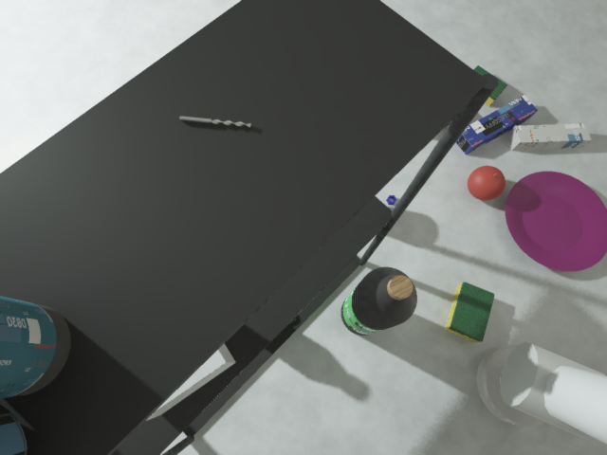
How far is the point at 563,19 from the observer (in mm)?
1076

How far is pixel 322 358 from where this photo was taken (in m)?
0.789

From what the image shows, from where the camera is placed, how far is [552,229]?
88.1cm

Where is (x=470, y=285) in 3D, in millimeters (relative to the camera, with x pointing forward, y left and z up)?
(808, -336, -117)

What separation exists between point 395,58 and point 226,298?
0.216m

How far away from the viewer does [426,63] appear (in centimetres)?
30.4

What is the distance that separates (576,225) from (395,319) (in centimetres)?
58.0

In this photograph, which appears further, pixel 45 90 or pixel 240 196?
pixel 45 90

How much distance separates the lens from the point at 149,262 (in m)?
0.250

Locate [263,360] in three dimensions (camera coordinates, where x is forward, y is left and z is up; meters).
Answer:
(0.776, 0.078, -0.257)

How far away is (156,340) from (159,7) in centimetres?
108.3

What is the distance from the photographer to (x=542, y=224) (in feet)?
2.903

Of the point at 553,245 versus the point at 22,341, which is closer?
the point at 22,341

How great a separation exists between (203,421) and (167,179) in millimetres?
619

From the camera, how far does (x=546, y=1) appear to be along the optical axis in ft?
3.591

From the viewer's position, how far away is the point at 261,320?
52.0cm

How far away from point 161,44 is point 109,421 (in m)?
1.012

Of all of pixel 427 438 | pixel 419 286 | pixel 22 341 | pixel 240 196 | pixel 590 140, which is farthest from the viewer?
pixel 590 140

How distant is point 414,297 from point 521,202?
0.476m

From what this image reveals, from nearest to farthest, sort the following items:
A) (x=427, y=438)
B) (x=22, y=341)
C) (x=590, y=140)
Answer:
(x=22, y=341) → (x=427, y=438) → (x=590, y=140)

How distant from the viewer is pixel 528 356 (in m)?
0.655

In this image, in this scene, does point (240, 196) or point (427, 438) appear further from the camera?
point (427, 438)

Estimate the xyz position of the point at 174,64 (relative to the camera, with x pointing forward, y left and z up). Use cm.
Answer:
(29.7, 9.6, 12.0)
